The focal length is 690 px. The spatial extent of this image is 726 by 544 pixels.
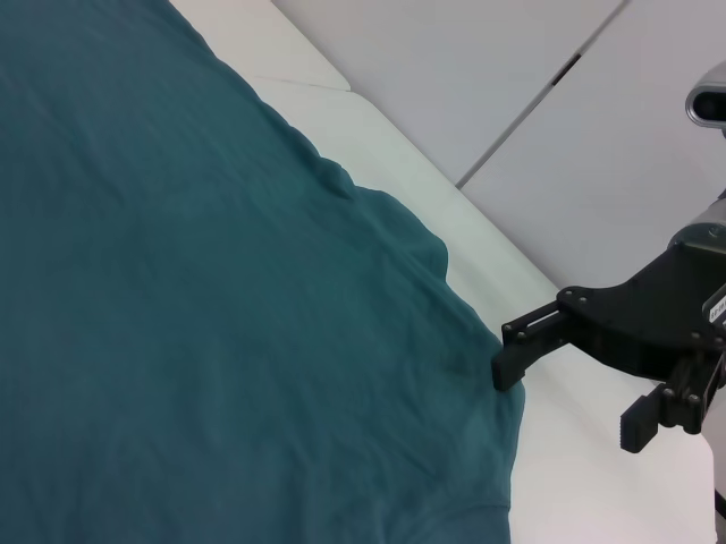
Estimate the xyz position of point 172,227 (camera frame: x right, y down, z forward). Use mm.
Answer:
(-103, -28, 392)

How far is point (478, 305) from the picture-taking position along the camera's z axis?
24.04 inches

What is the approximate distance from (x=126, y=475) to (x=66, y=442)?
25 millimetres

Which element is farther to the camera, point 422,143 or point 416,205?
point 422,143

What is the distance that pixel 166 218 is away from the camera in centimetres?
39.4

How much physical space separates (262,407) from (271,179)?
0.228m

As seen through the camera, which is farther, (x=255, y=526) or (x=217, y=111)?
(x=217, y=111)

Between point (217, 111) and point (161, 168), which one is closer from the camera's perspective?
point (161, 168)

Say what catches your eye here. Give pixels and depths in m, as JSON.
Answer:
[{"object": "shirt", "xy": [227, 316], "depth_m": 0.367}]

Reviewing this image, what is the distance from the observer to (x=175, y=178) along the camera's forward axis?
1.411 feet

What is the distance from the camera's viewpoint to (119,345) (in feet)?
0.997

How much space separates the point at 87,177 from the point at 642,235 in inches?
23.44

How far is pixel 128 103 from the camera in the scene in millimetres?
461

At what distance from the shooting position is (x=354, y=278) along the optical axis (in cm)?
48.5

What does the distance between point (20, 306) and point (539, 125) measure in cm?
63.6

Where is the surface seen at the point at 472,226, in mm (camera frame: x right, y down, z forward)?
(131, -57, 773)

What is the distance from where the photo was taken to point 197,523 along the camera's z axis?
263mm

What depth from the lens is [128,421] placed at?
0.909 feet
